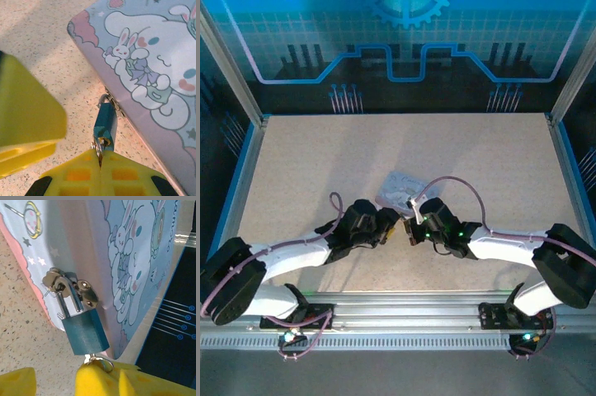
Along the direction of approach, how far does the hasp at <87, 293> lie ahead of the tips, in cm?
3.2 cm

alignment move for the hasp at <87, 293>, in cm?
right 0.5 cm and up 3.1 cm

